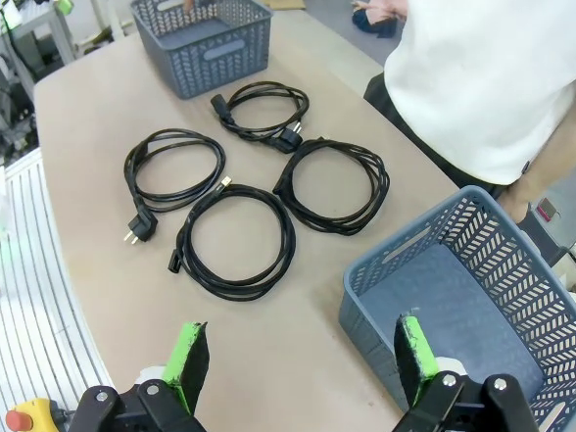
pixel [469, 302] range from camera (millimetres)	443
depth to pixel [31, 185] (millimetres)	726
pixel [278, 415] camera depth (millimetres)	373
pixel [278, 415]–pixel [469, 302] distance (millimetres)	299
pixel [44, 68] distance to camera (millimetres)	1857
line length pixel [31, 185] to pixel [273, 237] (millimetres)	672
